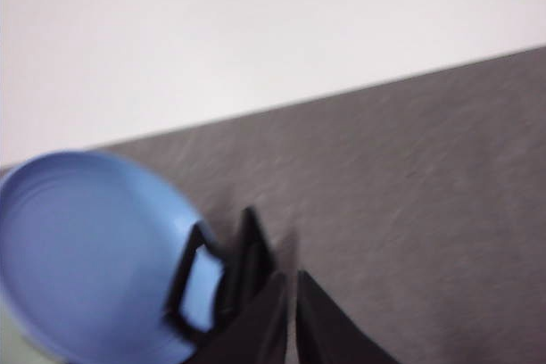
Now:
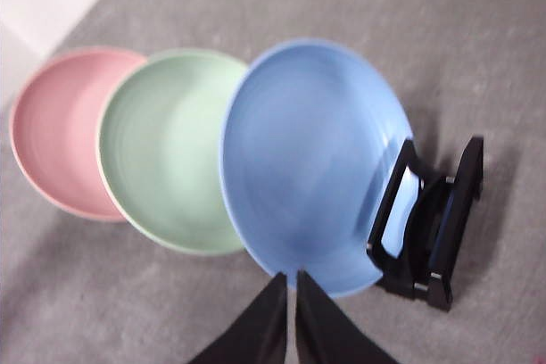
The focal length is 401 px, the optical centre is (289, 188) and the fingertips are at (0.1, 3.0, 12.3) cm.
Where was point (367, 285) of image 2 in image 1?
[179, 362]
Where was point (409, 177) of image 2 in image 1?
[208, 264]
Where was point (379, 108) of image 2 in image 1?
[172, 209]
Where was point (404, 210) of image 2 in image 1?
[209, 295]
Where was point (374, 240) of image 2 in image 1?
[170, 307]
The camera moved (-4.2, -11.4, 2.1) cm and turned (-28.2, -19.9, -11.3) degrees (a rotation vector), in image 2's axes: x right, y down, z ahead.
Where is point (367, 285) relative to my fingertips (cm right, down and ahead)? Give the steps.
Same point in image 1: (179, 362)
Lens distortion: small
Without the rotation = (179, 362) rotated by (28.2, 19.9, 11.3) degrees = (316, 143)
Parallax in y = 143 - 285 = -142 px
Pixels from centre = 143 - 188 = -45 px
Depth = (focal length × move down - pixels from centre × move ahead) / parallax = (401 × (-11.4) - (-45) × 2.1) / (-142) = (-4571.4 - (-94.5)) / (-142) = -4476.9 / (-142) = 31.5 cm
Right of the camera ≈ 6.0 cm
Down from the camera ≈ 7.5 cm
From the fingertips = (right, down, depth) - fingertips = (6.0, 7.5, 31.5) - (0.1, 3.0, 12.3) = (5.9, 4.5, 19.2) cm
If I closed now, would that point be between the fingertips? no
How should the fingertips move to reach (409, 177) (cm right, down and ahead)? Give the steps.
Same point in image 1: (208, 264)
Lens distortion: small
Without the rotation = (208, 264) rotated by (28.2, 19.9, 11.3) degrees = (357, 58)
Parallax in y = 58 - 177 = -119 px
Pixels from centre = 58 - 188 = -130 px
Depth = (focal length × move down - pixels from centre × move ahead) / parallax = (401 × (-11.4) - (-130) × 2.1) / (-119) = (-4571.4 - (-273)) / (-119) = -4298.4 / (-119) = 36.1 cm
Right of the camera = (x - centre x) × depth / focal length = (409 - 289) × 36.1 / 401 = 10.8 cm
Down from the camera = (y - centre y) × depth / focal length = (177 - 188) × 36.1 / 401 = -1.0 cm
From the fingertips = (right, down, depth) - fingertips = (10.8, -1.0, 36.1) - (0.1, 3.0, 12.3) = (10.7, -4.0, 23.8) cm
If I closed now, would that point be between the fingertips? no
